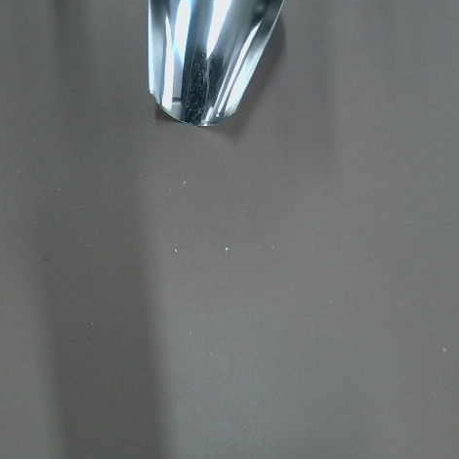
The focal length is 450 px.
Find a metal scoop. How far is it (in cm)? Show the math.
Location: (207, 52)
Endpoints: (147, 60), (260, 60)
Size in pixels = 260 - 147 = 113 px
Physical size ~ 8.3 cm
Distance from the camera = focal length * physical size / size in pixels = 450 * 8.3 / 113 = 33.1 cm
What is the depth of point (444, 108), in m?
0.353
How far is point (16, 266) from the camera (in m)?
0.370
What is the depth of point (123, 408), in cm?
37.3
